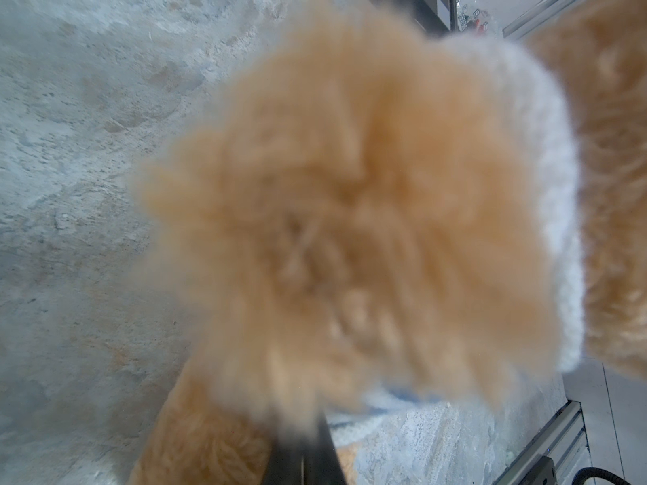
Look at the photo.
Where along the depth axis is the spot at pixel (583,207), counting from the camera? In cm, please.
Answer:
6.8 cm.
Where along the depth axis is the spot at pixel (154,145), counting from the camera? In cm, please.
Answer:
15.3 cm.
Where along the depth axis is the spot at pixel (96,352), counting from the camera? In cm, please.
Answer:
11.9 cm.
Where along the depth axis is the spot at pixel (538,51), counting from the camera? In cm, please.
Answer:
7.1 cm.
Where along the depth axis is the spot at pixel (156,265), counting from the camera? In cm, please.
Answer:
14.2 cm.
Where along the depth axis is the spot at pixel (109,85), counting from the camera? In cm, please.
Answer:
14.4 cm.
